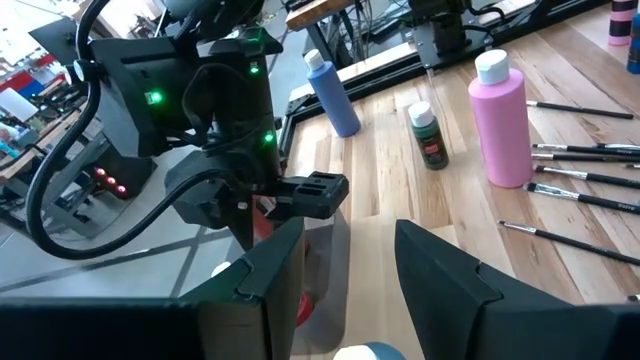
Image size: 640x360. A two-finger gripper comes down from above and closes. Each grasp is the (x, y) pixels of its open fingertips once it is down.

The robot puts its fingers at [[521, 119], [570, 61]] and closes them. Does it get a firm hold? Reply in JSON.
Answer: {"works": false, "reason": "misses"}

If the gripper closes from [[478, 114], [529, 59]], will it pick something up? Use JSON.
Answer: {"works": true}

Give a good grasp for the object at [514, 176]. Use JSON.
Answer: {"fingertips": [[457, 81], [549, 76]]}

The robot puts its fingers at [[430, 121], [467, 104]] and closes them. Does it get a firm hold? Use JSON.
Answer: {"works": false, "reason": "finger_hits_object"}

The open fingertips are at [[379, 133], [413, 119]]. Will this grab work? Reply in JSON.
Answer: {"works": false, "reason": "finger_hits_object"}

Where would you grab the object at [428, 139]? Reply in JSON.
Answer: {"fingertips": [[398, 139], [454, 112]]}

